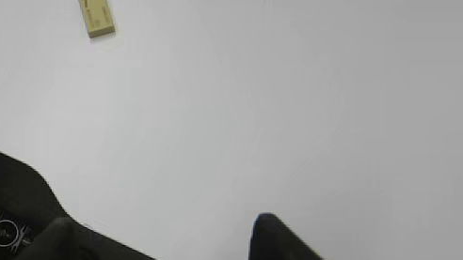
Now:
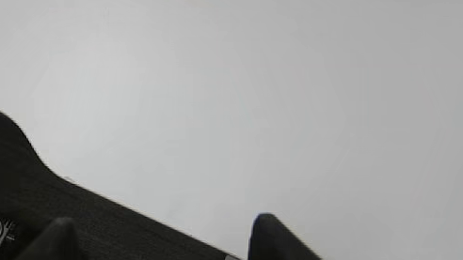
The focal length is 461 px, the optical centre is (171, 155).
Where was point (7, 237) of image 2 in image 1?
[23, 240]
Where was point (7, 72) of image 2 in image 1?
[32, 128]
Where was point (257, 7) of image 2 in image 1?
[258, 66]
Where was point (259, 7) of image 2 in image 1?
[260, 66]
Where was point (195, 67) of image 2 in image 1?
[201, 123]
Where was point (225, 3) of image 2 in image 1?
[229, 63]
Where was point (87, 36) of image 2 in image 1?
[103, 94]
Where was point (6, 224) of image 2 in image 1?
[22, 229]
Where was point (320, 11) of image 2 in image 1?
[316, 71]
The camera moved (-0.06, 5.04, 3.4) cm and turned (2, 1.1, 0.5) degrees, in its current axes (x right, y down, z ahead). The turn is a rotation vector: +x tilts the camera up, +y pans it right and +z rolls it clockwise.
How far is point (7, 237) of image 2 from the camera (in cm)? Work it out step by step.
In image 1: (23, 240)
Lens distortion: small
Corrected for the turn = (23, 240) rotated by (-2, -1.1, -0.5) degrees = (13, 259)
Shift in y = 259 - 237 = 22 px
Pixels from centre = 259 - 155 = 104 px
Depth = (focal length * move down - pixels from centre * move ahead) / shift = (461 * 5.04 - 104 * 3.4) / 22 = (2323.44 - 353.6) / 22 = 1969.84 / 22 = 89.5 cm
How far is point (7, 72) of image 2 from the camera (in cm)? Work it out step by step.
In image 1: (32, 128)
Lens distortion: small
Corrected for the turn = (32, 128) rotated by (-2, -1.1, -0.5) degrees = (22, 145)
Shift in y = 145 - 72 = 73 px
Pixels from centre = 145 - 155 = -10 px
Depth = (focal length * move down - pixels from centre * move ahead) / shift = (461 * 5.04 - (-10) * 3.4) / 73 = (2323.44 - (-34)) / 73 = 2357.44 / 73 = 32.3 cm
